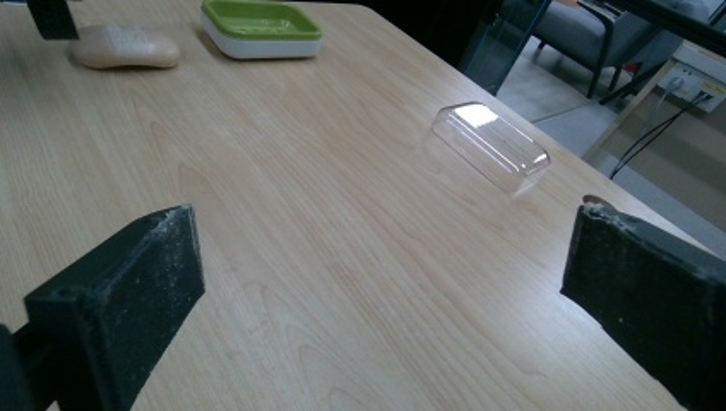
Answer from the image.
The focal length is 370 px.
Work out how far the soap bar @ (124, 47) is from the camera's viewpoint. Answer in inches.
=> 13.7 in.
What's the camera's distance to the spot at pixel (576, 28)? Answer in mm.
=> 2173 mm.
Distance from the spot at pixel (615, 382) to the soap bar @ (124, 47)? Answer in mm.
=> 500 mm.
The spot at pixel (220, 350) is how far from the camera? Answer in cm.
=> 20.4 cm.
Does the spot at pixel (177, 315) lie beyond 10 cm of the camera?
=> No.
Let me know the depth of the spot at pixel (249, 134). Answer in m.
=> 0.345 m.
